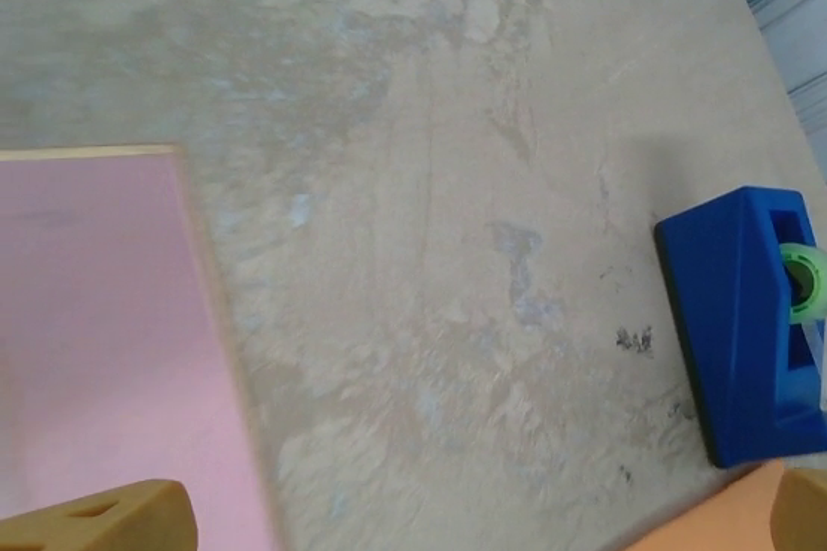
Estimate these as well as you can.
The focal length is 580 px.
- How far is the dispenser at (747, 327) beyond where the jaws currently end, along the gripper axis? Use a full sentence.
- The remaining forward travel before the fingers are even with the dispenser at (747, 327) is 20.7 cm.
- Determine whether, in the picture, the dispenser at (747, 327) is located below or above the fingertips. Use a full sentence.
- The dispenser at (747, 327) appears above the fingertips in the picture.
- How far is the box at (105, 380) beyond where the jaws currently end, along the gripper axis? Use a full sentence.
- The remaining forward travel before the fingers are even with the box at (105, 380) is 8.6 cm.
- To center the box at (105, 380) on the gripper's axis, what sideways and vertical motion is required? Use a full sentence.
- The in-plane displacement from the gripper axis to the box at (105, 380) amounts to 12.2 cm to the left and 3.9 cm down.
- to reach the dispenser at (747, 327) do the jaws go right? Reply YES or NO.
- YES
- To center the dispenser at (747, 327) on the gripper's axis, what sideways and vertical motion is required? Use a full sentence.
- The in-plane displacement from the gripper axis to the dispenser at (747, 327) amounts to 14.9 cm to the right and 8.8 cm down.
